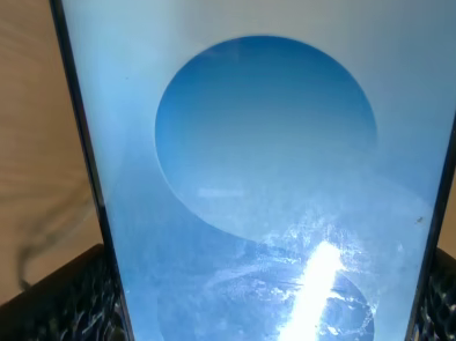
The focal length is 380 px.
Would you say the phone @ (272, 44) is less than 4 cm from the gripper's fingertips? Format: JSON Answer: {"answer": false}
